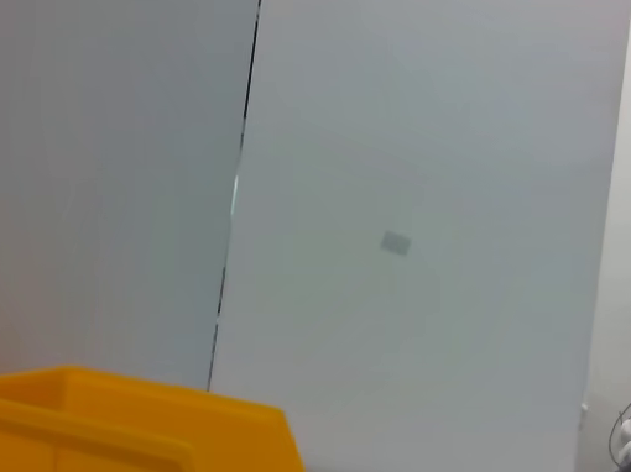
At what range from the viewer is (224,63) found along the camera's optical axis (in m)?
0.828

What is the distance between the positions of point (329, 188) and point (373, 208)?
0.180 feet

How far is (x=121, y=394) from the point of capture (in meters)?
0.557

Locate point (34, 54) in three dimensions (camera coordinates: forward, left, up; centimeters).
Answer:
(56.2, 21.0, 13.5)

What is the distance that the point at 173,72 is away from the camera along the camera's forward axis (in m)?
0.738

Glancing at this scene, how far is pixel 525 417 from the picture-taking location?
770mm

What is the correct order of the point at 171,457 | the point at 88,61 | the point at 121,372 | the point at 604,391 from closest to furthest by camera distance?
the point at 171,457 → the point at 88,61 → the point at 121,372 → the point at 604,391

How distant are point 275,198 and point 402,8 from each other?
0.822 feet

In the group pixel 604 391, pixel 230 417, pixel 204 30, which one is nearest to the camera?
pixel 230 417

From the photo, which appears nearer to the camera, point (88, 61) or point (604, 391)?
point (88, 61)

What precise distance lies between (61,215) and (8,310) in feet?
0.292

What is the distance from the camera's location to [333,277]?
2.739 ft

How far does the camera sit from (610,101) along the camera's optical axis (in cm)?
77.8

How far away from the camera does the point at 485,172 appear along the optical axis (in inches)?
31.49

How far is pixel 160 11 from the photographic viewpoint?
0.709 meters

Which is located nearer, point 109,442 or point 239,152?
point 109,442

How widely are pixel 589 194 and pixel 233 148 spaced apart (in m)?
0.384

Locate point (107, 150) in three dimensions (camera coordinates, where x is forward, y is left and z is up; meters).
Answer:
(0.651, 0.181, 0.075)

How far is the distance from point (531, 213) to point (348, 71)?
0.254 metres

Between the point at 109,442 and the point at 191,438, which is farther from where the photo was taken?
the point at 191,438

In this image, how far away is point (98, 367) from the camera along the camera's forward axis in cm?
66.9

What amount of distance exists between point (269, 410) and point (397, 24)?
19.32 inches

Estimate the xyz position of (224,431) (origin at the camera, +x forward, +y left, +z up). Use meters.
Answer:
(0.530, 0.065, -0.140)
